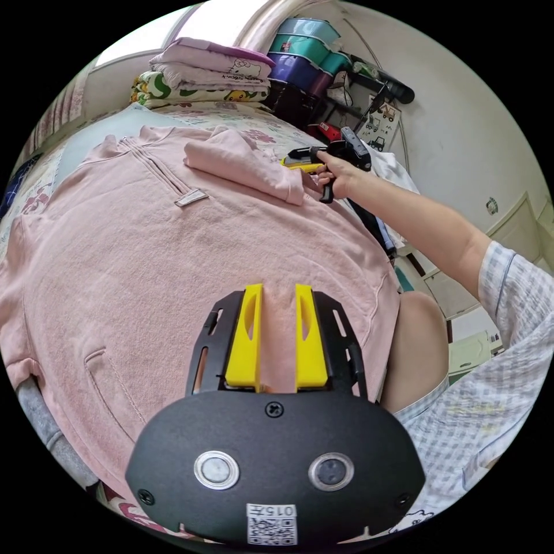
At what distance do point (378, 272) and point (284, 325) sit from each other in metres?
0.356

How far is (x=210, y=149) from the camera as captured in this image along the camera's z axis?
0.911 feet

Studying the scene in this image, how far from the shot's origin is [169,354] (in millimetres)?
168

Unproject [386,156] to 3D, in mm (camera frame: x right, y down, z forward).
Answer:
(554, -651, 568)

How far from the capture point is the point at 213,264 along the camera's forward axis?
0.805 feet

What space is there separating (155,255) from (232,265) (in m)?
0.126

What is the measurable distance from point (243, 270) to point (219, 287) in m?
0.049

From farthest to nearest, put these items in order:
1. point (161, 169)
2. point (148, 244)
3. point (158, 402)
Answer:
point (161, 169)
point (148, 244)
point (158, 402)

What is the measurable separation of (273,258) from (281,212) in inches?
5.47

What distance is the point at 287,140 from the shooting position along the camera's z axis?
805 millimetres

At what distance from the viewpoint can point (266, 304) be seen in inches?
9.90

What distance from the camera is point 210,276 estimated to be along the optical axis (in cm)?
23.5

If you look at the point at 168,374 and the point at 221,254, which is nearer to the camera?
the point at 168,374

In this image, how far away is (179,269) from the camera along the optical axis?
21.8 centimetres

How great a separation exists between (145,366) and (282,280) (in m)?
0.246

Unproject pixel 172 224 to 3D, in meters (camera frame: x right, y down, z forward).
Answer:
(-0.186, -0.103, 0.239)

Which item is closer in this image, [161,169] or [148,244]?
[148,244]

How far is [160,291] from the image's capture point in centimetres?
19.4

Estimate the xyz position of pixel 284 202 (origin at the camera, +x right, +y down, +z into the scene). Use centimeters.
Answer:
(1.6, -20.5, 38.5)

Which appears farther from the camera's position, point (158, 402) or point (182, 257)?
point (182, 257)

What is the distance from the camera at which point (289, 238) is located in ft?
1.099

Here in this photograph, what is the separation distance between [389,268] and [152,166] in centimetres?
78.3

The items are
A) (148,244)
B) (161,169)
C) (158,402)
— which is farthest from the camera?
(161,169)
